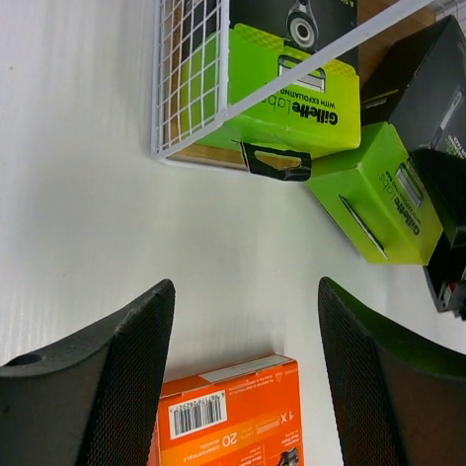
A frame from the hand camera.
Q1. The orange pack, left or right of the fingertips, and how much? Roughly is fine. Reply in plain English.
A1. 1cm to the left, more or less.

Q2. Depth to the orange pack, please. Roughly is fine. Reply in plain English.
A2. Roughly 22cm from the viewpoint.

